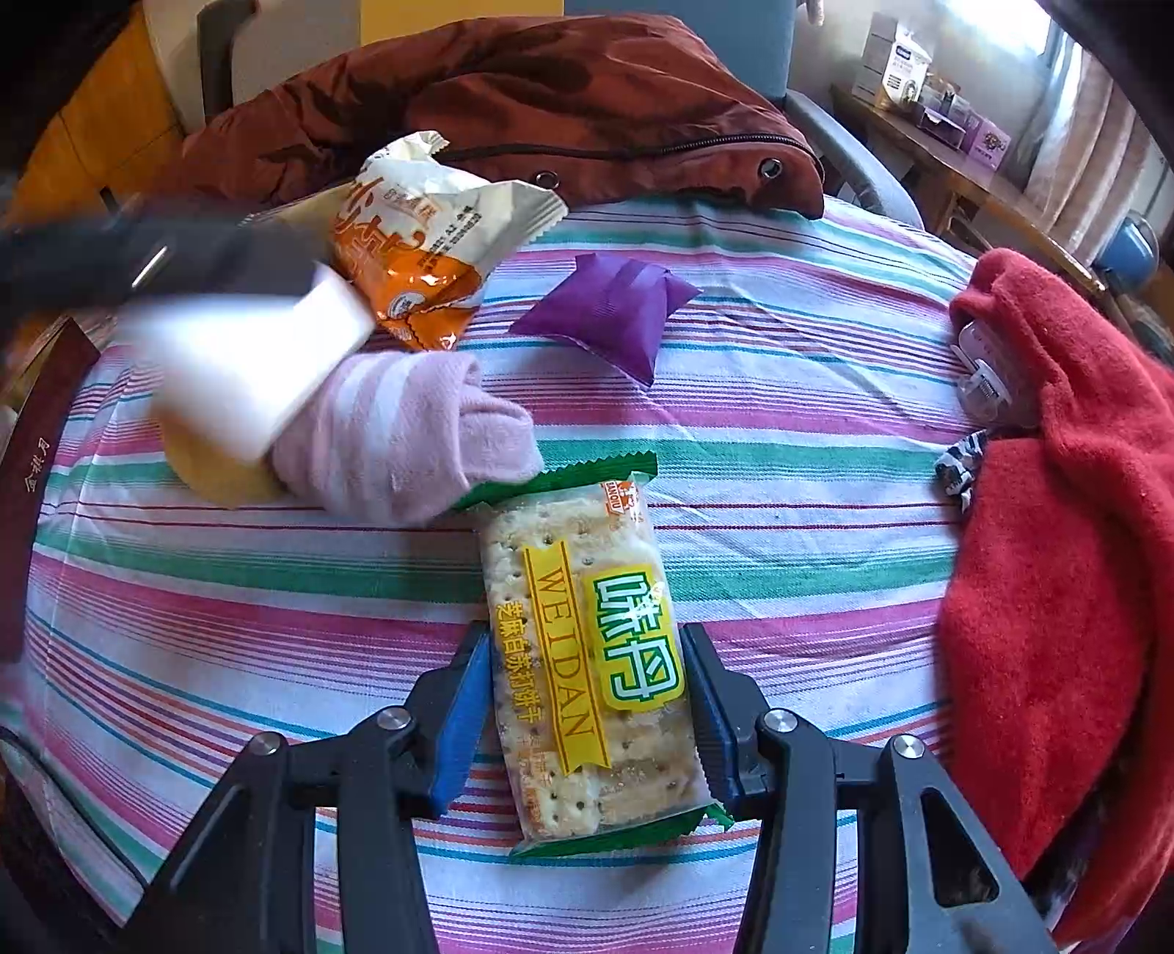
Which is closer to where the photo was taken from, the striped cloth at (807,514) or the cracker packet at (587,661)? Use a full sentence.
In this photo, of the striped cloth at (807,514) and the cracker packet at (587,661), the one closer to the camera is the cracker packet.

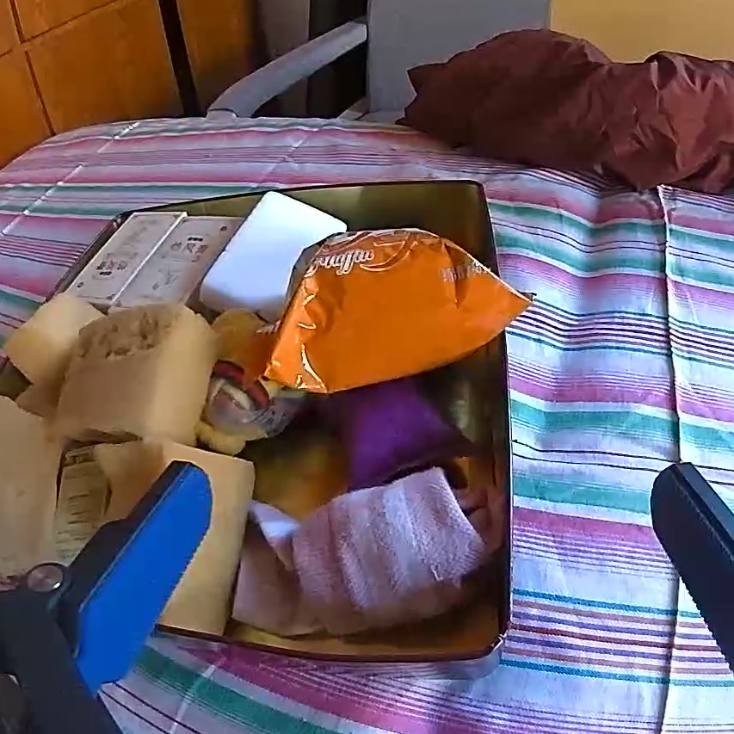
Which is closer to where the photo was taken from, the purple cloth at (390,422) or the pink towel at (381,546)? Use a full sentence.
In this photo, of the purple cloth at (390,422) and the pink towel at (381,546), the one closer to the camera is the pink towel.

